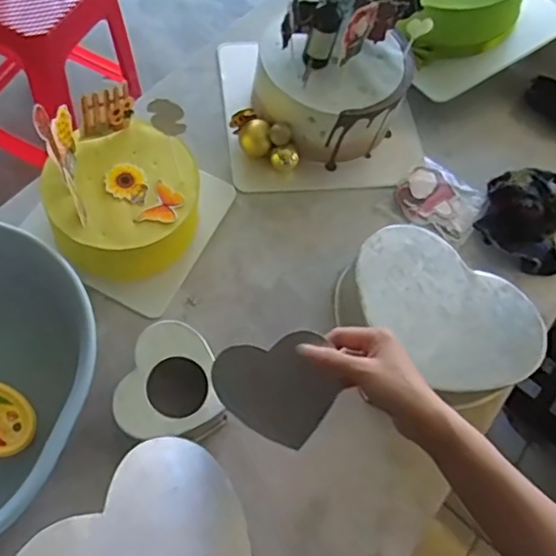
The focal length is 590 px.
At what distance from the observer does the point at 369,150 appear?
796 mm

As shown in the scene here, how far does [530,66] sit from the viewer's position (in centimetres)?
86.9

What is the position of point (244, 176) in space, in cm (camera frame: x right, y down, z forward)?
(-4.5, -13.5, 77.3)

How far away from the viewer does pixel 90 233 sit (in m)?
0.611

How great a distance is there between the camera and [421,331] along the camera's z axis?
2.050 ft

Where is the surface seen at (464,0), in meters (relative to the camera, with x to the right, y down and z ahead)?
(0.247, -0.372, 0.797)

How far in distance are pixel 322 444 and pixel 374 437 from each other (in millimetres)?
53

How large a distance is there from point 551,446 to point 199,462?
108.4cm

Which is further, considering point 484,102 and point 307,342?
point 484,102

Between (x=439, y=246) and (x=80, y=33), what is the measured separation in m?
0.891

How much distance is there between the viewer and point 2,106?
4.443 ft

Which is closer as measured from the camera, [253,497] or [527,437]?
[253,497]

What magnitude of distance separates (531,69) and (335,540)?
0.684 m

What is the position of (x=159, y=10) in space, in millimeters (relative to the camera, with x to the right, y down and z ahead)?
(-366, -830, 1746)

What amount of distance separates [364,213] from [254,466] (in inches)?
13.33

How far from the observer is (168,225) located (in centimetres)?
63.6

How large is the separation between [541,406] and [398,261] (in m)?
0.825

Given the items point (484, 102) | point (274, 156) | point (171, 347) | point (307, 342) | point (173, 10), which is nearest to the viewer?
point (307, 342)

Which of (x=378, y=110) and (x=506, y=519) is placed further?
(x=378, y=110)

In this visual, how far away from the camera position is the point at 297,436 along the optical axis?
51.7 cm

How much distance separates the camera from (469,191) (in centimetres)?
80.8

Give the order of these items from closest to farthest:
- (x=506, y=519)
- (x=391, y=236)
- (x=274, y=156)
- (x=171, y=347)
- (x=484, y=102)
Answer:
(x=506, y=519)
(x=171, y=347)
(x=391, y=236)
(x=274, y=156)
(x=484, y=102)

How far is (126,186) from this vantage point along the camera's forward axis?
2.111 ft
